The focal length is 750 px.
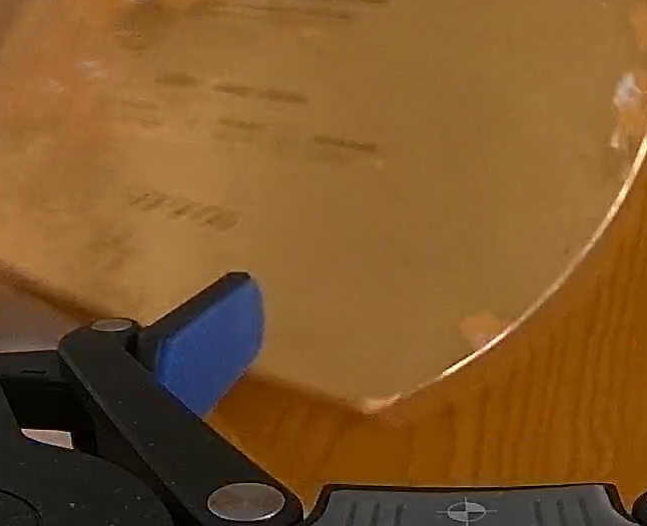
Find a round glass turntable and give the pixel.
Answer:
(319,86)

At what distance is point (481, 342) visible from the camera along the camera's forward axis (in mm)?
238

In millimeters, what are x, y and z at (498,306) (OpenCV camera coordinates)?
(56, 15, 240)

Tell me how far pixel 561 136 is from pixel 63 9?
0.28 metres

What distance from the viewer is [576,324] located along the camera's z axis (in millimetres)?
271

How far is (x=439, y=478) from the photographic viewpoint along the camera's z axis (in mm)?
269

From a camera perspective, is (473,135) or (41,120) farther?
(41,120)

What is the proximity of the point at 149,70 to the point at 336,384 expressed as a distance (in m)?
0.18

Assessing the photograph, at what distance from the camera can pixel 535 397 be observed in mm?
267

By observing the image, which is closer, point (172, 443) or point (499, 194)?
point (172, 443)

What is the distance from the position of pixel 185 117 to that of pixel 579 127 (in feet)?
0.54

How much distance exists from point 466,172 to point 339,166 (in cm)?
4.9

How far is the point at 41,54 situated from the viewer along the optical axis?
37.2cm

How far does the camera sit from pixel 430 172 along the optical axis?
10.50 inches

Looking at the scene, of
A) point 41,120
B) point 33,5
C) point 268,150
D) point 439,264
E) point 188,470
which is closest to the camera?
point 188,470

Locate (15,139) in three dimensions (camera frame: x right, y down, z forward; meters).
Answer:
(-0.156, -0.054, 0.351)

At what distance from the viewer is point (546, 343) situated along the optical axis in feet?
0.89

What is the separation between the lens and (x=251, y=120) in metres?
0.30
